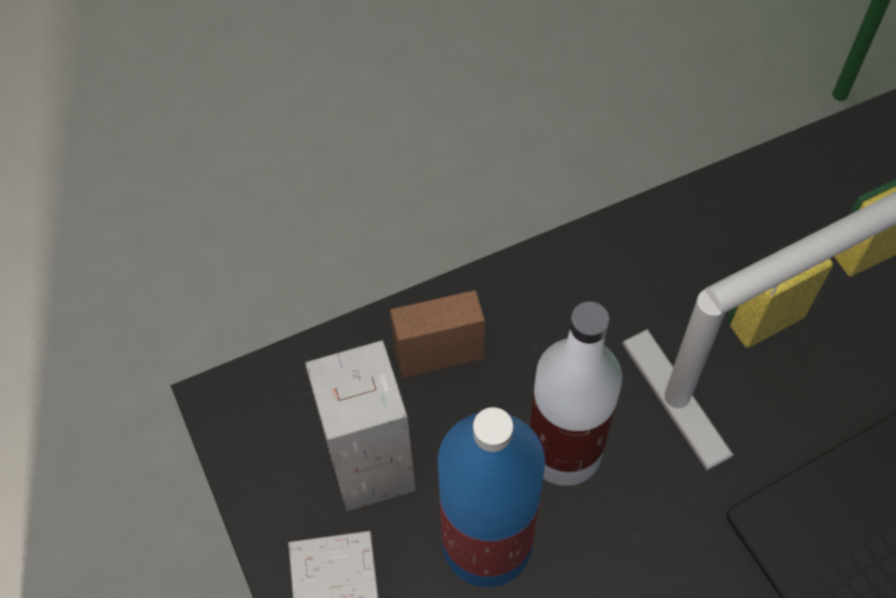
For this image, is the camera closer to the box at (438, 334) or not, when compared with the bottle at (489, 496)? Return JSON.
=> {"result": false}
How far is it from the box at (438, 334) over to the bottle at (489, 496), in meters? No need to be exact. Return JSON.
=> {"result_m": 0.3}
Which is further off, the surface at (522, 39) or the surface at (826, 461)? Return JSON.
=> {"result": "surface at (522, 39)"}
Checking: how far is the surface at (326, 112) from the surface at (826, 461), in meters? No need to be exact. Return JSON.
=> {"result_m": 1.3}
Estimate depth: the surface at (326, 112). Measure in meters. No need to be exact. Return JSON.
=> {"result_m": 2.3}
What's the range from the camera to the surface at (357, 490), in meters? No need to be exact. Return JSON.
=> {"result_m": 1.2}
how far away is the surface at (758, 251) from the camera in this shot
Measure in meters. No need to be exact. Return JSON.
=> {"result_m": 1.4}
Q: distance between the surface at (357, 490) and the surface at (758, 251), in meters? No need to be exact. Return JSON.
=> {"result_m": 0.5}
